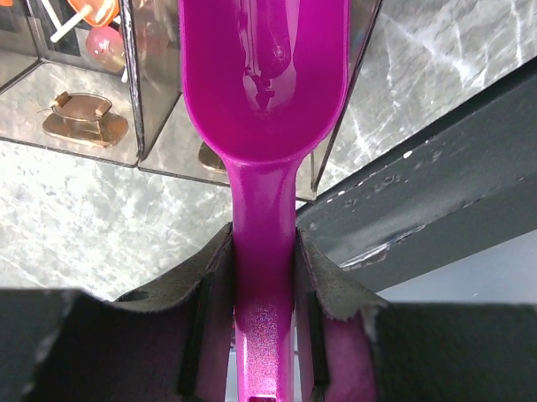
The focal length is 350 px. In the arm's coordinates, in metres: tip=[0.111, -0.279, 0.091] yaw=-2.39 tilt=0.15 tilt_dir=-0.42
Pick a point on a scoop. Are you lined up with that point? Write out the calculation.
Scoop: pixel (264, 40)
Spot straight below the gripper: (282, 128)
Offset right in the picture ≈ -0.001 m
Offset up in the picture ≈ 0.075 m
Picture right, in the arm's axes = (cos(yaw), sin(yaw)) = (cos(-2.39), sin(-2.39)) = (-0.731, -0.683)
Picture up, in the arm's axes = (-sin(yaw), cos(yaw)) = (0.683, -0.731)
Move = offset right × picture right + offset up × picture up = -0.001 × (-0.731, -0.683) + 0.075 × (0.683, -0.731) = (0.052, -0.054) m
New position = tip + move = (0.111, -0.279) + (0.052, -0.054) = (0.163, -0.333) m
Length of the move = √(0.052² + (-0.054)²) = 0.075 m
Lined up (within 0.02 m)? 0.075 ≥ 0.02, so no
